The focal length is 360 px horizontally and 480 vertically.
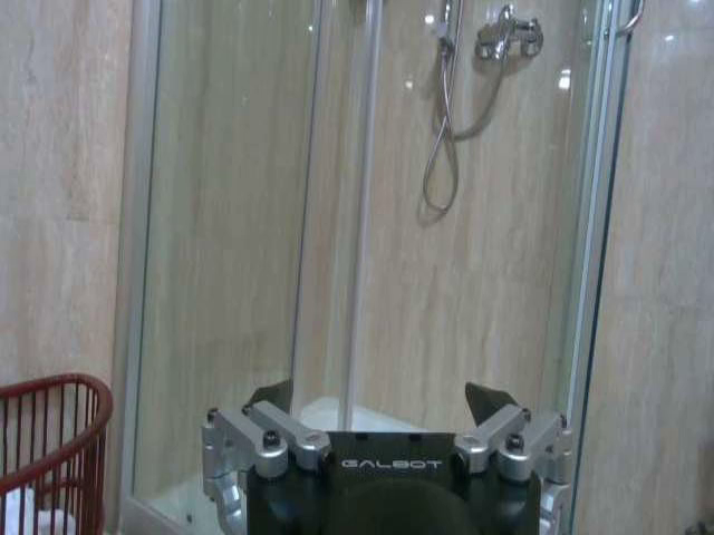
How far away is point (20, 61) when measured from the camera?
1.758ft

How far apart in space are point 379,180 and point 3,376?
3.386 ft

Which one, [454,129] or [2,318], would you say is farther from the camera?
[454,129]

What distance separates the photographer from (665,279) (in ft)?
3.443

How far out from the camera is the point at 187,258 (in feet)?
2.121

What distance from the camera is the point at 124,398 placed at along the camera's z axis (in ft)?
2.221

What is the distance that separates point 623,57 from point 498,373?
2.408ft

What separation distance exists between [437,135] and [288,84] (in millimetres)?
830

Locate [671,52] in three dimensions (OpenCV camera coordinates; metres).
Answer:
(0.892, -0.473, 1.055)

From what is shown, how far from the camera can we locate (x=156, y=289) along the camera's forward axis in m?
0.682

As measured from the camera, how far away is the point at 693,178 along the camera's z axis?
1.030 meters

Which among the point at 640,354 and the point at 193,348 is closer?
the point at 193,348

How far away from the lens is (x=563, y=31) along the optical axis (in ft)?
3.674

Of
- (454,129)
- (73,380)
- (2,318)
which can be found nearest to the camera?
(2,318)

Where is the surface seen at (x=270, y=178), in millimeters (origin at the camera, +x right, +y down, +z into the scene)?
(-148, -111, 587)

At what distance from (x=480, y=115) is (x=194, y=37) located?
0.935m

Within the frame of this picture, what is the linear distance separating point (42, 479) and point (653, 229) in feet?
4.621

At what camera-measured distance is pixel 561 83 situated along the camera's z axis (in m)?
1.134

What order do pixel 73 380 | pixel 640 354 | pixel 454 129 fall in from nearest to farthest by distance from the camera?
pixel 73 380, pixel 640 354, pixel 454 129

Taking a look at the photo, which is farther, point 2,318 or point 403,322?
point 403,322

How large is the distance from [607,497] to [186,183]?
1.293 metres

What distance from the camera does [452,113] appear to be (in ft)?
4.240

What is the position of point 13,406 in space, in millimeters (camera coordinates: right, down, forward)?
(-531, 155, 553)
